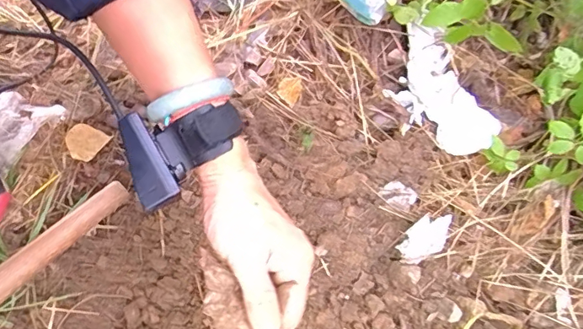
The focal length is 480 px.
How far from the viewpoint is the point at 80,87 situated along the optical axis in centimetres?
48.6

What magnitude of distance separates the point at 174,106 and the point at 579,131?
401 millimetres

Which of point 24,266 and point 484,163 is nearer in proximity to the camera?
point 24,266

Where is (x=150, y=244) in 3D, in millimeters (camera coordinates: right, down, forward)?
(-145, 82, 480)

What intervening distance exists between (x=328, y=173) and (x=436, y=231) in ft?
0.429

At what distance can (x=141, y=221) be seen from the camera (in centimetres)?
48.1

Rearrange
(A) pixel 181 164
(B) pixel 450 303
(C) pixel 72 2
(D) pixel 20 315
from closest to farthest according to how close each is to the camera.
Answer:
(C) pixel 72 2
(A) pixel 181 164
(D) pixel 20 315
(B) pixel 450 303

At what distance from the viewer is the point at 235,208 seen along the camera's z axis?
1.039 ft

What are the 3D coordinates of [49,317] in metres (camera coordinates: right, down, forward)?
(-0.224, 0.142, 0.424)

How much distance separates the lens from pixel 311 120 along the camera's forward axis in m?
0.579

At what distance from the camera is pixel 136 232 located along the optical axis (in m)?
0.478

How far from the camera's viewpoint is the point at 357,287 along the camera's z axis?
1.711 ft

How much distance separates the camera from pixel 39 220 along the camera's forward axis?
0.430 metres

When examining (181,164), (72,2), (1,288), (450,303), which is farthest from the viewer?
(450,303)

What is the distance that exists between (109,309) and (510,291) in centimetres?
42.6

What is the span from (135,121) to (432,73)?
1.350ft

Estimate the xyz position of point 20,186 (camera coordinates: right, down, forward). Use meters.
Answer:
(-0.262, 0.022, 0.441)

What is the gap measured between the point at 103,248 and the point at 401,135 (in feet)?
1.196

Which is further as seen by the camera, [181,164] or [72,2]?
[181,164]

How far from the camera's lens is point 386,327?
503mm

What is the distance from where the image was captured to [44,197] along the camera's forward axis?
436 mm

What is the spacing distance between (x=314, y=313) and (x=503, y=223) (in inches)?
9.42

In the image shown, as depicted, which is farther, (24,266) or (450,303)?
(450,303)
